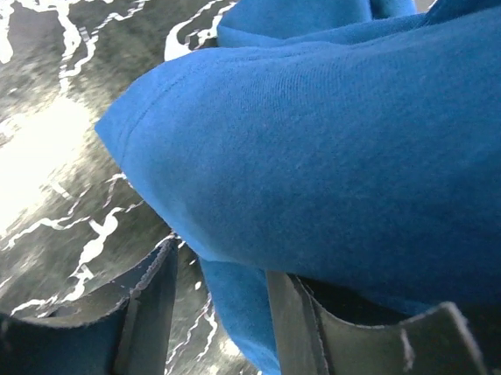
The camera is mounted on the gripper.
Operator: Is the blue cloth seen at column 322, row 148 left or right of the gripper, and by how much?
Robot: right: 2.8 centimeters
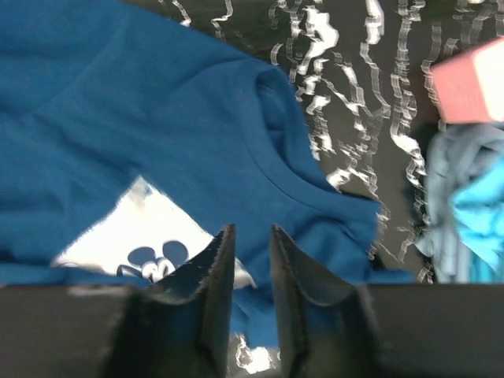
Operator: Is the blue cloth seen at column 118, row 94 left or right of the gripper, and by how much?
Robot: left: 10.8 centimeters
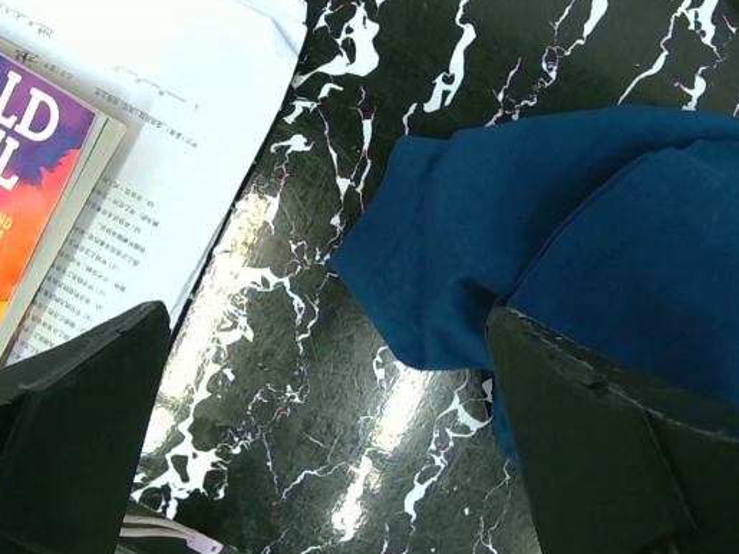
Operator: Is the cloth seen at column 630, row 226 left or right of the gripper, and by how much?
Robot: right: 13.4 centimeters
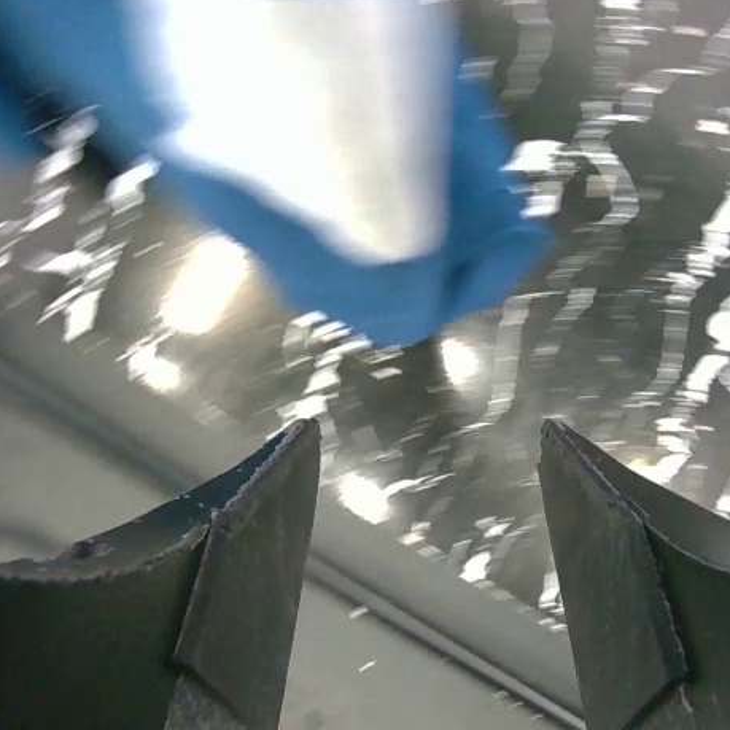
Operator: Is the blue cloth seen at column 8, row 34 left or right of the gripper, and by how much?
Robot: left: 18.3 centimeters
